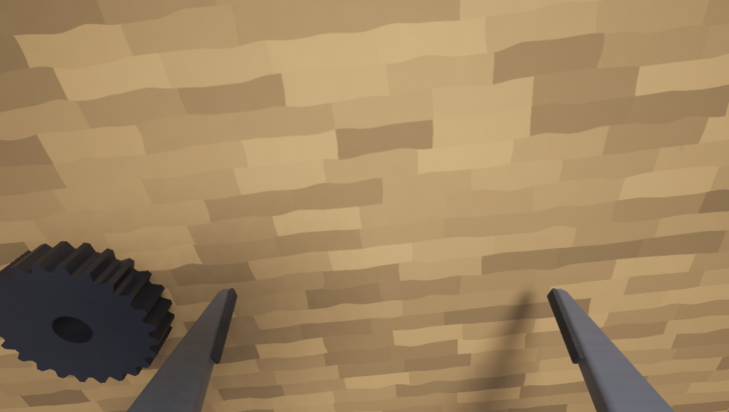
**How far forward until the jaws are level with the spot at x=539, y=47 (inches)?**
around 1.3 inches

**how far from the gear seen at x=90, y=298 are the gripper tips right now
Report lengths in inches.**
around 3.9 inches

**Would you say the spot at x=539, y=47 is left or right of the gripper?**
right

**How far forward must the end effector still travel before its fingertips draw even with the spot at x=410, y=6 (inches)?**
around 1.4 inches

**How far is the spot at x=628, y=130 displaced sideways from the gripper fingers (inches)?**
right by 2.7 inches

**how much further does the gripper need to advance to be level with the spot at x=628, y=130
Report lengths in inches.**
around 1.0 inches

